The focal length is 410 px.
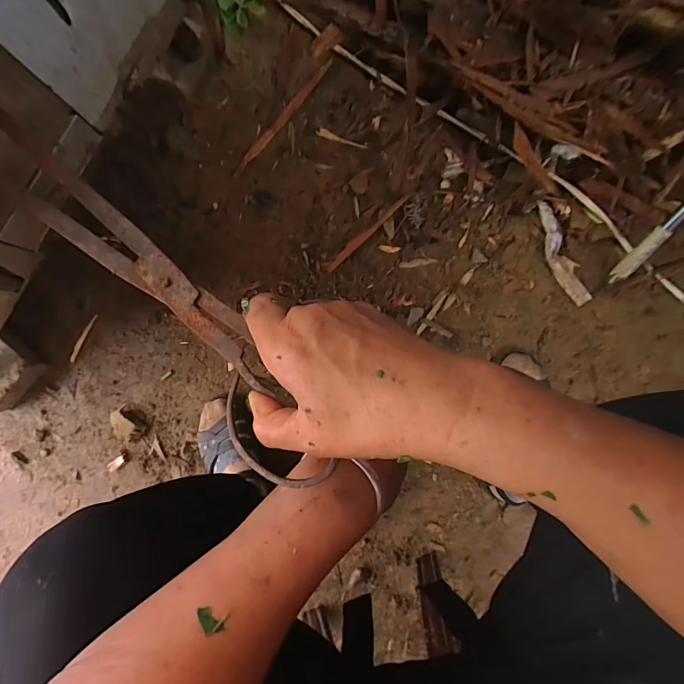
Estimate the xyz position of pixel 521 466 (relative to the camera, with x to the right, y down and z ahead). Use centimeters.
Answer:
(7.8, 5.4, 18.0)

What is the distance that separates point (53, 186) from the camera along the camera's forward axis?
10.74 inches

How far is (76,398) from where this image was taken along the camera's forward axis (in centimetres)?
71.4

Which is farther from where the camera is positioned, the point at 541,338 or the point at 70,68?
the point at 541,338

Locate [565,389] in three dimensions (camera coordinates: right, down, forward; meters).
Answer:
(0.375, 0.079, 0.689)

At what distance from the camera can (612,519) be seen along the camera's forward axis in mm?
177

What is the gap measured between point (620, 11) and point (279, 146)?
48.6cm

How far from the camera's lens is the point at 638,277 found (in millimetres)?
652

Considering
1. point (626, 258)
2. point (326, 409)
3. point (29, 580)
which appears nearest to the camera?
point (326, 409)

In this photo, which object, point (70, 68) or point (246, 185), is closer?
point (70, 68)

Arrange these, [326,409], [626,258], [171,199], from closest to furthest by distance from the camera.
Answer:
[326,409], [626,258], [171,199]

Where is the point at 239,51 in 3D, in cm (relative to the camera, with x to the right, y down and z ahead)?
(-17.5, -49.5, 70.1)

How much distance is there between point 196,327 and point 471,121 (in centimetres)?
60.4

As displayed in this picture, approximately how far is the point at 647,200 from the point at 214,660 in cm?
78.9

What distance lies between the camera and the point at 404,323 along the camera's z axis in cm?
70.3

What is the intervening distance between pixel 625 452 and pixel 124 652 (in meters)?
0.251

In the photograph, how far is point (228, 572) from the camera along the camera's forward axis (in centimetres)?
22.0

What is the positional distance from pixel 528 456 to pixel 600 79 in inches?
24.38

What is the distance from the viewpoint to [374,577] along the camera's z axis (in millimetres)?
698

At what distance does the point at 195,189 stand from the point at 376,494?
2.104 feet

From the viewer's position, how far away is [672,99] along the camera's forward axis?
0.556 meters

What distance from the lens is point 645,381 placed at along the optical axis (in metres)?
0.689

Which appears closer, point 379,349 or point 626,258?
point 379,349
